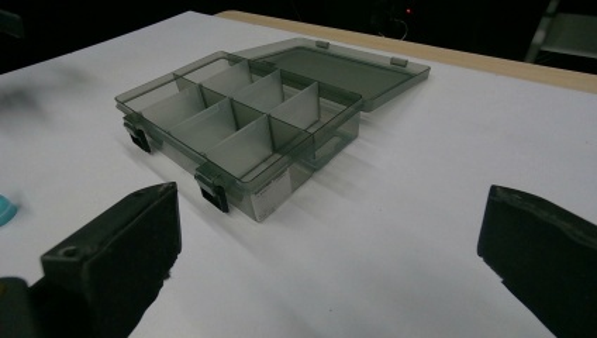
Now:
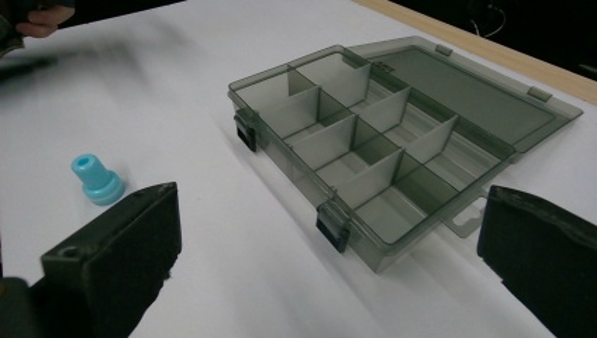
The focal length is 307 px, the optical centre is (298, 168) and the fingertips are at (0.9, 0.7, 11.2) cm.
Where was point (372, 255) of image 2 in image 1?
[245, 202]
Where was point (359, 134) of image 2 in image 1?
[240, 116]
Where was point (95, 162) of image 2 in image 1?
out of view
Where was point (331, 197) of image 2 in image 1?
[203, 163]
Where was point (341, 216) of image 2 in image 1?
[211, 175]
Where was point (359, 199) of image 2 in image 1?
[244, 167]
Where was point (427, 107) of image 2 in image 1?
[302, 85]
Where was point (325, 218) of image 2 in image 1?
[202, 183]
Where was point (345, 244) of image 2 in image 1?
[226, 202]
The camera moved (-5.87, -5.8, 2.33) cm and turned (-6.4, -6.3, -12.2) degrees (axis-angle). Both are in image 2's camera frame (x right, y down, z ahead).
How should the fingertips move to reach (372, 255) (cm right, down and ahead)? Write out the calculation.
Match in image 1: (245, 202)
Lens distortion: small
Corrected for the turn = (245, 202) rotated by (6.4, 6.3, 12.2) degrees = (277, 159)
Shift in y = 159 - 255 = -96 px
Pixels from centre = 159 - 168 = -9 px
Depth = (focal length * move down - pixels from centre * move ahead) / shift = (307 * (-5.8) - (-9) * 2.33) / (-96) = (-1780.6 - (-20.97)) / (-96) = -1759.63 / (-96) = 18.3 cm
Right of the camera = (x - centre x) * depth / focal length = (372 - 298) * 18.3 / 307 = 4.4 cm
Down from the camera = (y - centre y) * depth / focal length = (255 - 168) * 18.3 / 307 = 5.2 cm
Offset = (right, down, depth) - fingertips = (4.4, 5.2, 18.3) - (0.9, 0.7, 11.2) = (3.5, 4.5, 7.1) cm
Would the fingertips close on that exact spot? no
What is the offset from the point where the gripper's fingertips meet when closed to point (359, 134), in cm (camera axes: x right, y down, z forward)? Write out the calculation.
Match in image 1: (240, 116)
Lens distortion: small
Corrected for the turn = (240, 116) rotated by (6.4, 6.3, 12.2) degrees = (289, 73)
Shift in x = 289 - 359 = -70 px
Pixels from centre = 289 - 298 = -9 px
Depth = (focal length * move right - pixels from centre * move ahead) / shift = (307 * (-5.87) - (-9) * 2.33) / (-70) = (-1802.09 - (-20.97)) / (-70) = -1781.12 / (-70) = 25.4 cm
Right of the camera = (x - centre x) * depth / focal length = (359 - 298) * 25.4 / 307 = 5.0 cm
Down from the camera = (y - centre y) * depth / focal length = (134 - 168) * 25.4 / 307 = -2.8 cm
Offset = (right, down, depth) - fingertips = (5.0, -2.8, 25.4) - (0.9, 0.7, 11.2) = (4.1, -3.5, 14.2) cm
Would the fingertips close on that exact spot? no
